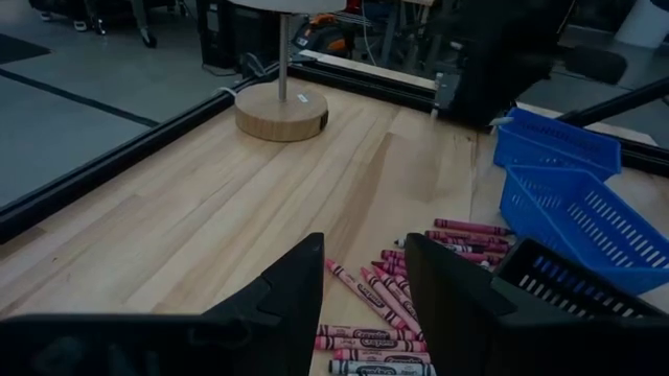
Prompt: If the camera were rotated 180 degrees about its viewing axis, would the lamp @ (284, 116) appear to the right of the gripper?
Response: yes

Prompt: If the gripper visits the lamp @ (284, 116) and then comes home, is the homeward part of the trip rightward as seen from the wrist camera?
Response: yes

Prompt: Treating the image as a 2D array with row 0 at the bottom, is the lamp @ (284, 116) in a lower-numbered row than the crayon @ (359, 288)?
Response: no

